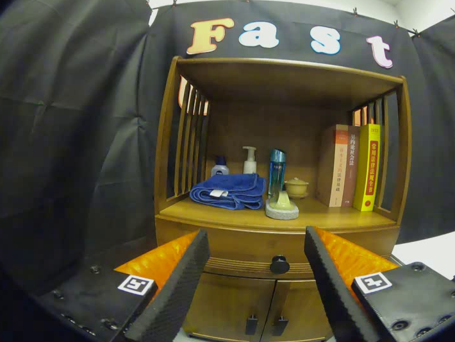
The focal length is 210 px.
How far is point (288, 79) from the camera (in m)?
0.540
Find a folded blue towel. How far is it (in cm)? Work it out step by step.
Position in the image: (228, 190)
Endpoints: (189, 191), (264, 191)
Span in the image = 264 - 189 = 75 px
Actual span ≈ 21.1 cm
Distance from the camera = focal length × actual span / span in the image = 210 × 21.1 / 75 = 59.1 cm
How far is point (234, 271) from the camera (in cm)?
37.2
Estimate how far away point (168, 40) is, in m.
1.182
